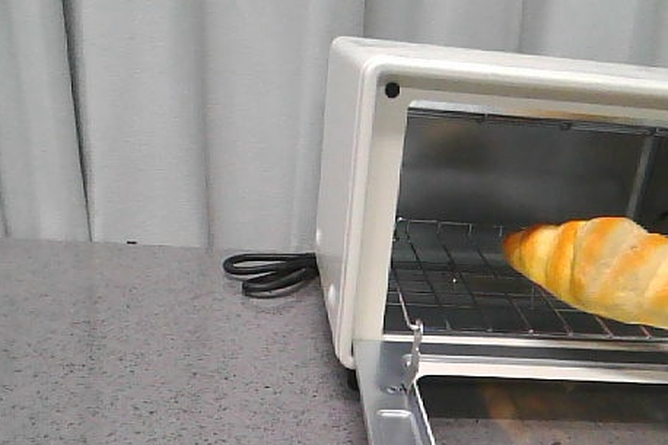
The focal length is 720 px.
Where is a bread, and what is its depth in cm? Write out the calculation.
Pixel: (617, 272)
Endpoints: (623, 321), (649, 234)
Apparent span = sqrt((649 - 623)^2 + (321 - 234)^2) = 91 px
True span ≈ 5.3 cm
Depth = focal length * true span / apparent span = 720 * 5.3 / 91 = 41.9 cm
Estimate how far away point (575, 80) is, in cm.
38.0
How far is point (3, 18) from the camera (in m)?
0.593
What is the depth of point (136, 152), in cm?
64.6
